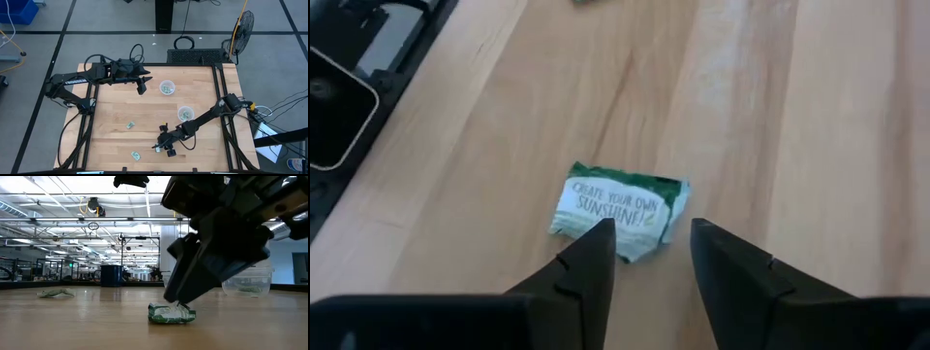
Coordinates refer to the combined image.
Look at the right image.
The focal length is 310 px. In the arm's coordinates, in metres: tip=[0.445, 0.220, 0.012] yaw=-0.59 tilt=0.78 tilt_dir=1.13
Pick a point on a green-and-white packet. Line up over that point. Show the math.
Green-and-white packet: pixel (617, 206)
Going straight down, the gripper lands at: (654, 236)
Offset right in the picture ≈ -0.014 m
Offset up in the picture ≈ 0.012 m
Picture right, in the arm's axes = (cos(yaw), sin(yaw)) = (cos(-0.59), sin(-0.59)) = (0.831, -0.556)
Picture up, in the arm's axes = (-sin(yaw), cos(yaw)) = (0.556, 0.831)
Move = offset right × picture right + offset up × picture up = -0.014 × (0.831, -0.556) + 0.012 × (0.556, 0.831) = (-0.005, 0.018) m
New position = tip + move = (0.445, 0.220) + (-0.005, 0.018) = (0.440, 0.238) m
Length of the move = √((-0.005)² + 0.018²) = 0.019 m
Lined up before the move (within 0.02 m)? 0.019 < 0.02, so yes
